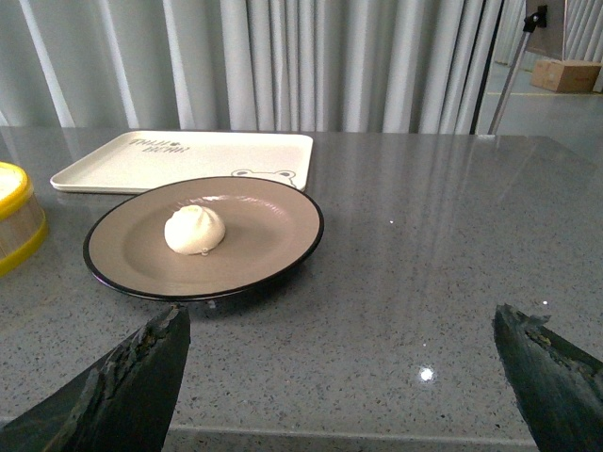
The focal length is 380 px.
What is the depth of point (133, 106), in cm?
79.1
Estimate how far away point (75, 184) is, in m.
0.559
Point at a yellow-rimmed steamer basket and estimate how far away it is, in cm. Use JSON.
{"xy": [24, 228], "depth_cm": 39.3}
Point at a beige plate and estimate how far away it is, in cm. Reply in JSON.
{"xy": [273, 221], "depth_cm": 41.0}
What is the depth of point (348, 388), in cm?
26.0
